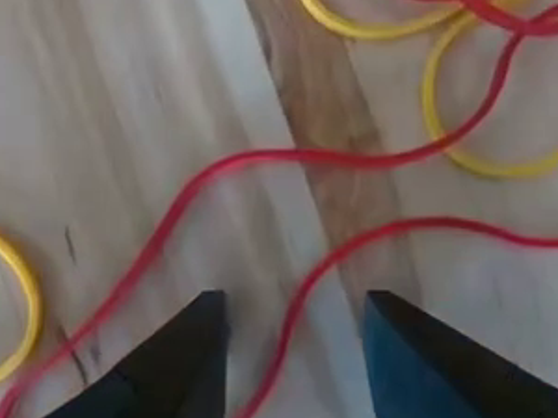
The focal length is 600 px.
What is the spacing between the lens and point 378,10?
0.113 metres

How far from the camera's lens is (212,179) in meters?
0.110

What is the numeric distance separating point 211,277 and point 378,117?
4.3 cm

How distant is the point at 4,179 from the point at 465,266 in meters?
0.086

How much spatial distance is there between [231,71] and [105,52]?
0.077ft

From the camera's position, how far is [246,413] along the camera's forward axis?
0.109 meters

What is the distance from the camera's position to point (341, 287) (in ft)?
0.364

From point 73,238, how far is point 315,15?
6.0 cm

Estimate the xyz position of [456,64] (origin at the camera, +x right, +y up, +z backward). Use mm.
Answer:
(33, 27, -114)

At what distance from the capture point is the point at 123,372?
0.071 meters

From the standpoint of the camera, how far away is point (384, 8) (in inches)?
4.46

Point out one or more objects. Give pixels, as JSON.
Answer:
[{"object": "red band", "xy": [443, 147]}]

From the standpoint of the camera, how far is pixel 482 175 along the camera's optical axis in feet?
0.372

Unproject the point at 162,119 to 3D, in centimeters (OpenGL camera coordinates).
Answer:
(-2.1, 1.6, -11.0)

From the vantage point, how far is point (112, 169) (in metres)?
0.109
